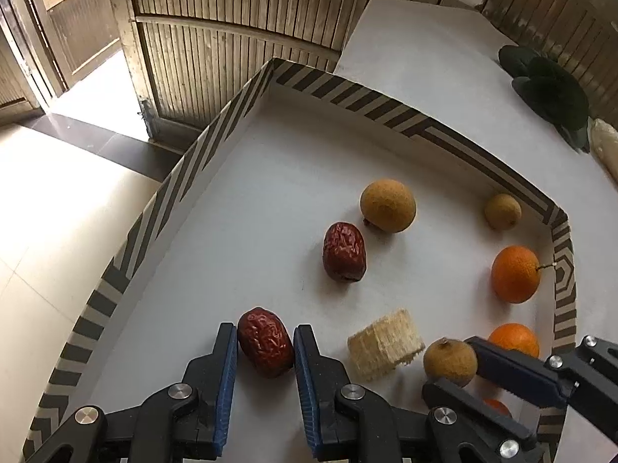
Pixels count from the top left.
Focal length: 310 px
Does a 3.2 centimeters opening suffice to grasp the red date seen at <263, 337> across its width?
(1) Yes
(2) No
1

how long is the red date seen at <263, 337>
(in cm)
2.8 centimeters.

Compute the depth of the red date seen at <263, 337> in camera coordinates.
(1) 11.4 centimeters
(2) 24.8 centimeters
1

